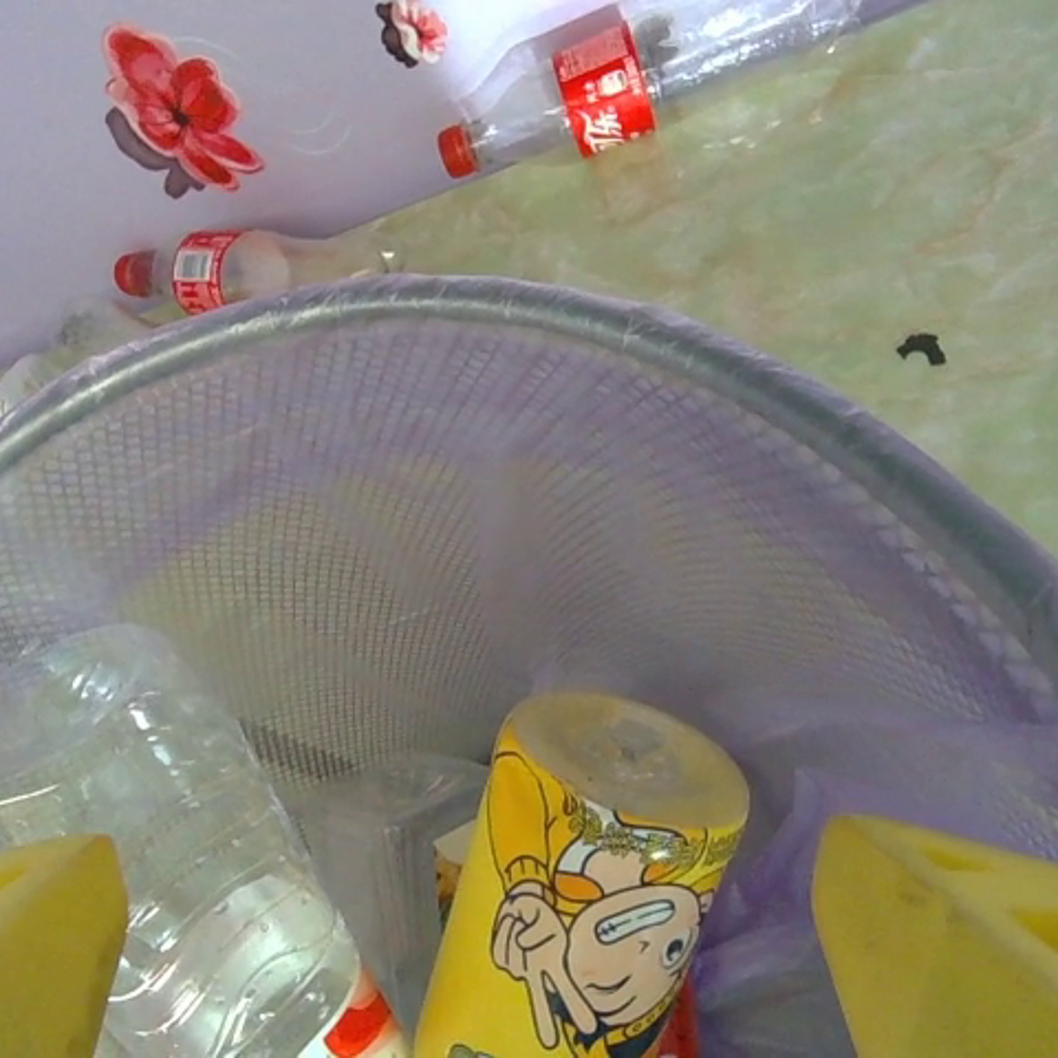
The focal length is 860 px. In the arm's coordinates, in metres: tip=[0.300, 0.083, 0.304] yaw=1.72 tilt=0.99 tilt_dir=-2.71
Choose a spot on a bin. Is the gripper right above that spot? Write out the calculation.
Bin: at (404, 508)
Spot straight below the gripper: (714, 934)
Error right in the image: about -0.048 m
Error up in the image: about 0.097 m
Image right, in the arm's axes = (cos(yaw), sin(yaw)) = (cos(1.72), sin(1.72)) = (-0.149, 0.989)
Image up, in the arm's axes = (-sin(yaw), cos(yaw)) = (-0.989, -0.149)
Move = error right * image right + error up * image up = -0.048 * (-0.149, 0.989) + 0.097 * (-0.989, -0.149) = (-0.089, -0.062) m
Goal = tip + move = (0.300, 0.083) + (-0.089, -0.062) = (0.211, 0.021) m
Distance to move = sqrt((-0.089)^2 + (-0.062)^2) = 0.108 m
Lined up (within 0.02 m)? 0.108 >= 0.02, so no
